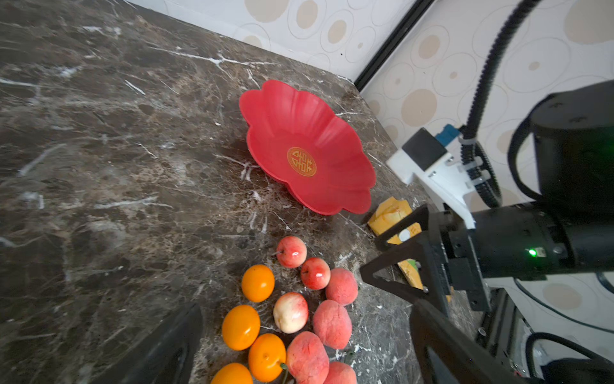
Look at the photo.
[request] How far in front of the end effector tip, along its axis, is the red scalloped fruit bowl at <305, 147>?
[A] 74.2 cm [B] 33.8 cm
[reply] [B]
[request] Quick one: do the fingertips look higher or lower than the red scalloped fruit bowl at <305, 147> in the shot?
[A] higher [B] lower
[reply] [B]
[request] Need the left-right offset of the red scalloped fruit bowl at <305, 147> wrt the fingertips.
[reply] 0.4 cm right
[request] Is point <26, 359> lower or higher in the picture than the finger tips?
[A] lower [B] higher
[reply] [A]
